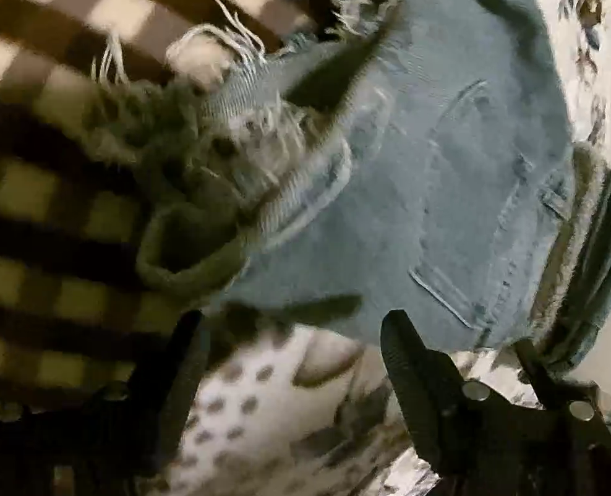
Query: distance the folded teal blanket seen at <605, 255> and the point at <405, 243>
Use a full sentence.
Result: The distance separating the folded teal blanket seen at <605, 255> and the point at <405, 243> is roughly 44.7 cm.
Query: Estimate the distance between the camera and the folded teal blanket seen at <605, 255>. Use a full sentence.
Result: The camera depth at the folded teal blanket seen at <605, 255> is 43.2 cm.
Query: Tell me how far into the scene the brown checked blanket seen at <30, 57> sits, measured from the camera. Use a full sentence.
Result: The range from the camera to the brown checked blanket seen at <30, 57> is 9.4 cm.
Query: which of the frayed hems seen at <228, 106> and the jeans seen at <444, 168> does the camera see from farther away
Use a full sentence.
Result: Of the frayed hems seen at <228, 106> and the jeans seen at <444, 168>, the camera is farther from the jeans.
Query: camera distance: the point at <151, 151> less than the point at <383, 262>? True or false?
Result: True.
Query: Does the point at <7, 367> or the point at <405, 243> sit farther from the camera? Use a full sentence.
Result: Comparing the point at <405, 243> and the point at <7, 367>, the more distant object is the point at <405, 243>.
